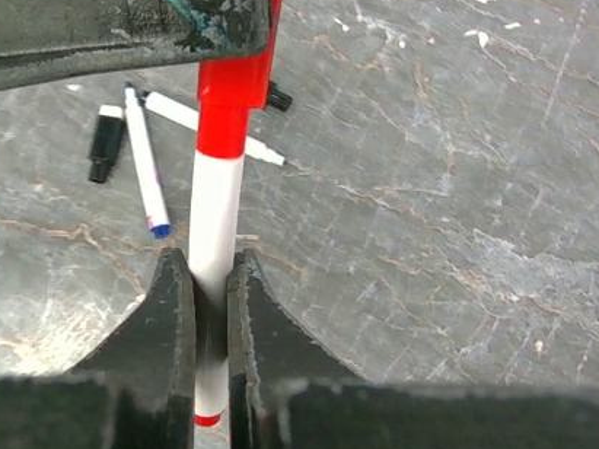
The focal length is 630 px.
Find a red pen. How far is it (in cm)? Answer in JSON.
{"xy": [214, 203], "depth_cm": 11.3}
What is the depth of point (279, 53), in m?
0.338
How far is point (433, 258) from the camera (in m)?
0.303
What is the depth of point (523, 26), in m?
0.330
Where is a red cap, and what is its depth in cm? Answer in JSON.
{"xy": [235, 101], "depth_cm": 10.3}
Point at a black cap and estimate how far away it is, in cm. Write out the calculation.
Position in the image: (107, 145)
Opposite edges: (98, 183), (115, 106)
Size in pixels = sqrt((115 - 98)^2 + (183 - 106)^2) = 79 px
True size: about 4.1 cm
Distance = focal length * true size / size in pixels = 630 * 4.1 / 79 = 32.7 cm
